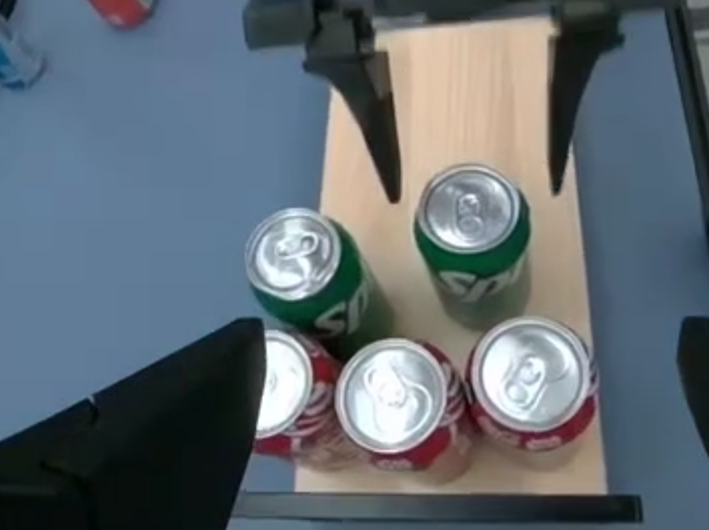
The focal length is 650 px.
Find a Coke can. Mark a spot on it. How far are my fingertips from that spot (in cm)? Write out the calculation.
Where the fingertips would meet: pixel (472, 348), depth ≈ 11.0 cm
Coke can: pixel (399, 391), depth ≈ 30.7 cm
Ahead = object depth - fingertip depth = 30.7 - 11.0 = 19.7 cm
Right of the fingertips ≈ -1.6 cm
Down from the fingertips ≈ 5.5 cm
Total distance = √(ahead² + right² + down²) = √(19.7² + (-1.6)² + 5.5²) = 20.5 cm
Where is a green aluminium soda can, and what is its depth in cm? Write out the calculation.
Pixel: (471, 211)
Edges: (417, 247), (527, 247)
Size in the image = 527 - 417 = 110 px
Actual size ≈ 5.8 cm
Distance = focal length × actual size / size in the image = 650 × 5.8 / 110 = 34.3 cm
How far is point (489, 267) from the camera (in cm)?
34.2
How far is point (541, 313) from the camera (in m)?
0.43
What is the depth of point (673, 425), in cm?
42.6
